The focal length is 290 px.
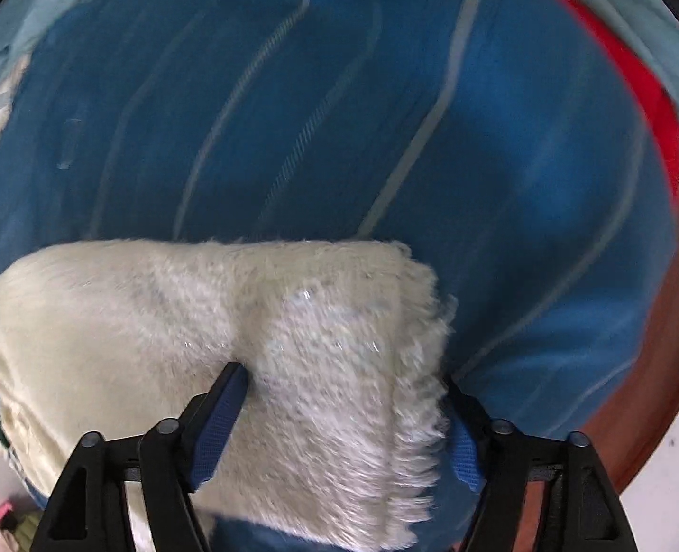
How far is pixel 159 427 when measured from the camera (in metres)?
0.066

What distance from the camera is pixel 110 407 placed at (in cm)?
12.8

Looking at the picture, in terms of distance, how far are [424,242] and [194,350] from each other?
0.103 meters

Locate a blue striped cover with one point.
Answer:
(382,134)

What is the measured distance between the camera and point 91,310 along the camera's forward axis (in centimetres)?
12.4

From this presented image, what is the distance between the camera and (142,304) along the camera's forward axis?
11.6 cm

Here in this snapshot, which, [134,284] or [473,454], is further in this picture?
[134,284]

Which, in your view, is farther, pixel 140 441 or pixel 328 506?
pixel 328 506

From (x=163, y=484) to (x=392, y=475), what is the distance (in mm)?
80

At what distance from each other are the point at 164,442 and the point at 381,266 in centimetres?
8.3

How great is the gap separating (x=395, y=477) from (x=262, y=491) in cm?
6.4

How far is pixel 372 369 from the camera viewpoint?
8.8 centimetres

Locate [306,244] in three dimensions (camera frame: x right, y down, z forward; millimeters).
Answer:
(-11, -11, 101)

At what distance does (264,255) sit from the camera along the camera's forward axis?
102 millimetres

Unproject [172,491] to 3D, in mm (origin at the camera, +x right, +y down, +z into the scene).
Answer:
(-36, 47, 44)

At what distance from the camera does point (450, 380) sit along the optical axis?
103 mm

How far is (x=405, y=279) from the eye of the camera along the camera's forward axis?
9.0 cm
